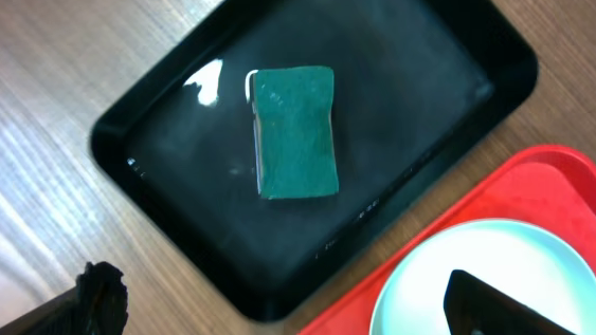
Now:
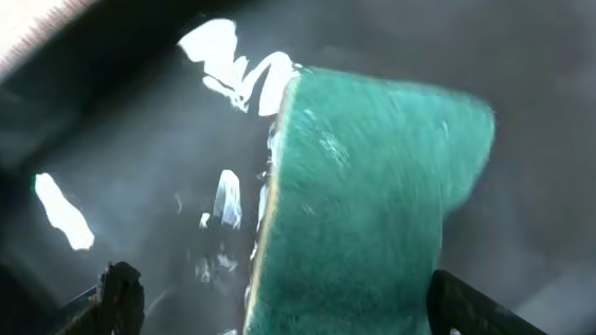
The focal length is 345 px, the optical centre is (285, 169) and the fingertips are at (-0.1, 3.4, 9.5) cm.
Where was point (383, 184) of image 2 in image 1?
[296, 100]
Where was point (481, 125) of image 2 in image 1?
[328, 76]
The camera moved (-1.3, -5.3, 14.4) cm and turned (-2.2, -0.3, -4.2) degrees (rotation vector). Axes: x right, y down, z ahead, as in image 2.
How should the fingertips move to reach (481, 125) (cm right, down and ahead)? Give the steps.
In image 1: (328, 76)
Lens distortion: small
Corrected for the turn = (328, 76) rotated by (2.2, 0.3, 4.2) degrees = (338, 65)
Shift in x = 338 - 481 = -143 px
Pixels from centre = 338 - 285 = 53 px
Depth = (focal length * move right - pixels from centre * move ahead) / shift = (345 * (-1.3) - 53 * 14.4) / (-143) = (-448.5 - 763.2) / (-143) = -1211.7 / (-143) = 8.5 cm
Right of the camera = (x - centre x) * depth / focal length = (481 - 285) * 8.5 / 345 = 4.8 cm
Down from the camera = (y - centre y) * depth / focal length = (125 - 169) * 8.5 / 345 = -1.1 cm
From the fingertips = (right, down, depth) - fingertips = (4.8, -1.1, 8.5) - (-0.1, 3.4, 9.5) = (4.9, -4.5, -1.0) cm
Would the fingertips close on that exact spot? no
